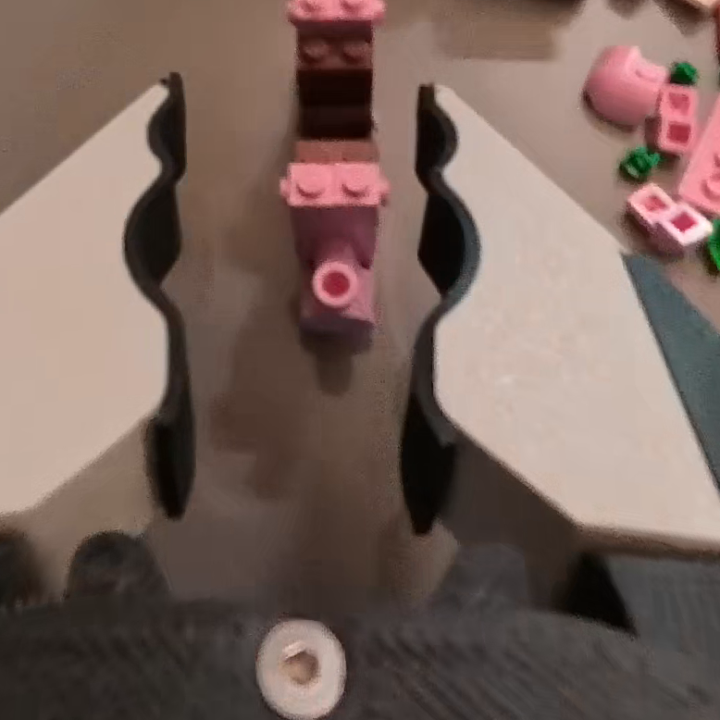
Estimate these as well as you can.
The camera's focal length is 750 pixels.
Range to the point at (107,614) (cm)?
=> 5.8
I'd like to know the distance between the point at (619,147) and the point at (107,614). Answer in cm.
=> 16.1
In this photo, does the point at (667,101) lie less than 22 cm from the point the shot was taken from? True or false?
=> true
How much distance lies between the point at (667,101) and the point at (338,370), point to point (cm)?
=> 10.0
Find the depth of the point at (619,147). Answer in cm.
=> 17.9
